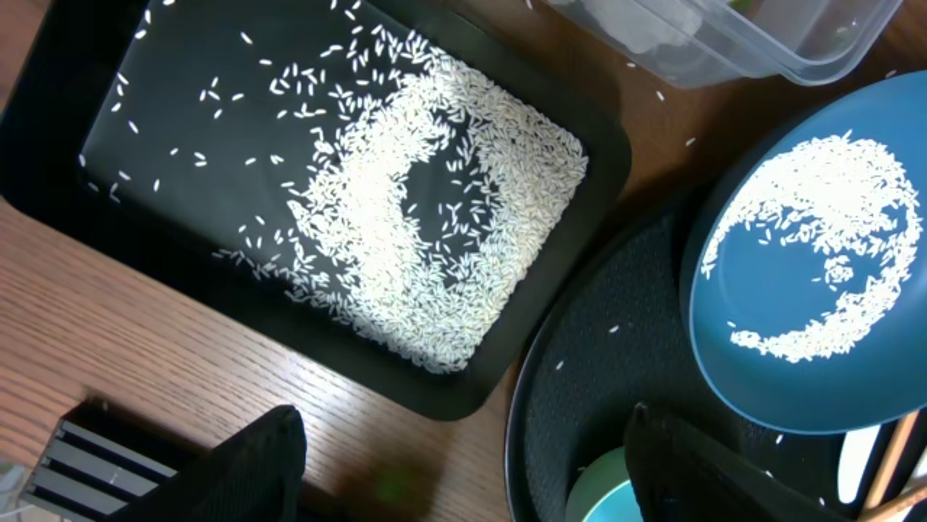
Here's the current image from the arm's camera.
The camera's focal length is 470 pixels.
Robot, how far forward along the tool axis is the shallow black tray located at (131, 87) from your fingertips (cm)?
Roughly 19.9 centimetres ahead of the tips.
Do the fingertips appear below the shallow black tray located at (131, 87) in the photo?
Yes.
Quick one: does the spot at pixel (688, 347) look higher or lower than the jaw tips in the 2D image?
The spot at pixel (688, 347) is higher in the 2D image.
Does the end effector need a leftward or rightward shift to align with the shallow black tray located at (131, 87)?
Left, no doubt.
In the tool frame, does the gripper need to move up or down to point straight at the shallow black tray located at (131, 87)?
Go up.
